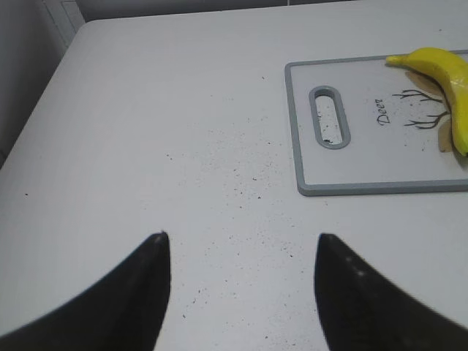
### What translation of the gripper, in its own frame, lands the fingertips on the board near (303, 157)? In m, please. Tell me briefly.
Shift 0.075 metres right, 0.068 metres down and 0.298 metres forward.

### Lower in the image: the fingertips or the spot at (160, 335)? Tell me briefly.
In the image, the spot at (160, 335) appears lower than the fingertips.

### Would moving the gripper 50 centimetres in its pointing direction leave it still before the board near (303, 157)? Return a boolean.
false

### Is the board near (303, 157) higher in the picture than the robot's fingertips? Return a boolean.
True.

